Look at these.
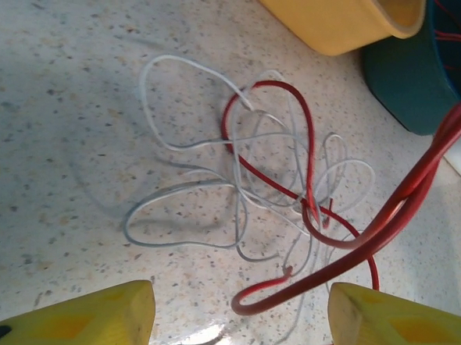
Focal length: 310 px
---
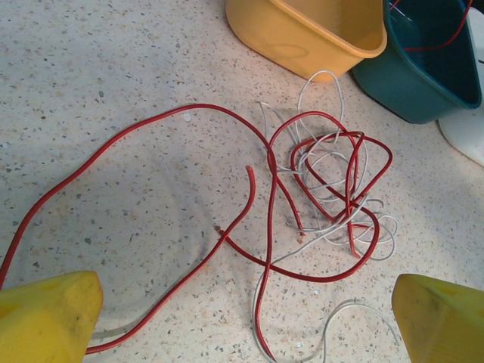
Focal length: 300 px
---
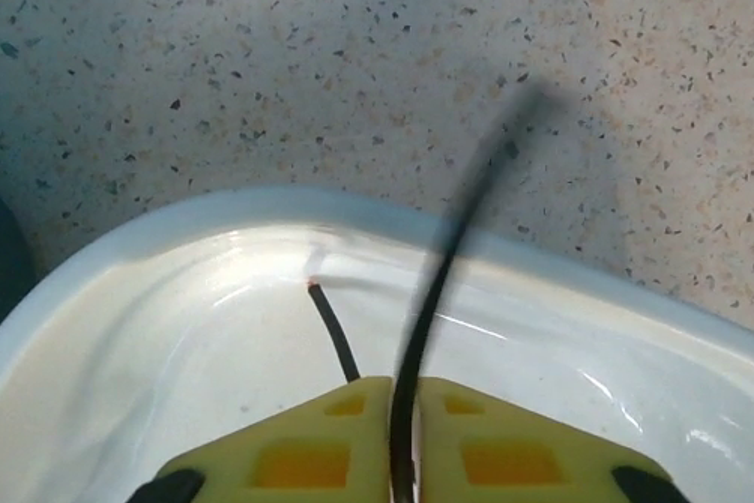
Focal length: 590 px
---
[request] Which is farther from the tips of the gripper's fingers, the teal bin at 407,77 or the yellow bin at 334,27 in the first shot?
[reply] The teal bin
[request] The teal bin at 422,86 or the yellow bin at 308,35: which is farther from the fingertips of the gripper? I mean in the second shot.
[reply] The teal bin
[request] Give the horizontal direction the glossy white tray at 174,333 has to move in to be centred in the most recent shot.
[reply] Right
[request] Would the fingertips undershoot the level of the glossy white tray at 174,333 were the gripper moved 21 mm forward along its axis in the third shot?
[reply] Yes
